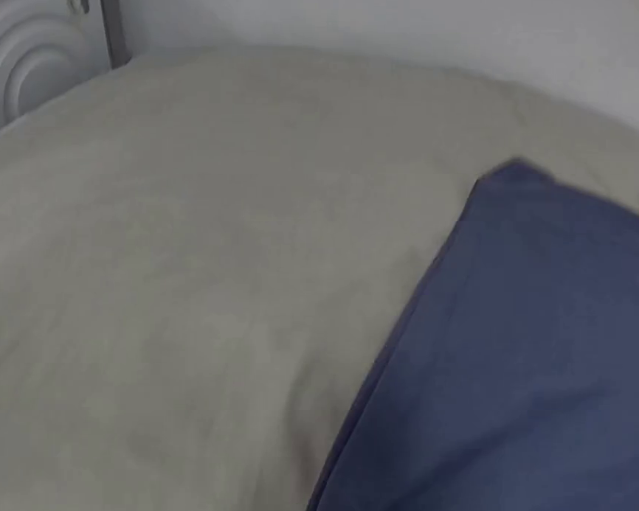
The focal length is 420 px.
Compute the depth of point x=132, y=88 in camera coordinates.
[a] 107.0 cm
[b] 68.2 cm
b
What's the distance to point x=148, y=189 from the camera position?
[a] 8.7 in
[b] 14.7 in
b
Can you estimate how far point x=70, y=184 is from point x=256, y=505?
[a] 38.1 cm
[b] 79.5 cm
a
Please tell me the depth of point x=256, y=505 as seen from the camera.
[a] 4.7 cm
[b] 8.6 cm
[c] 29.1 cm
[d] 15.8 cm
d
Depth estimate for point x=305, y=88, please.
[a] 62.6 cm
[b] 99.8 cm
a
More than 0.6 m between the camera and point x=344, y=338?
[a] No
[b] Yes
a
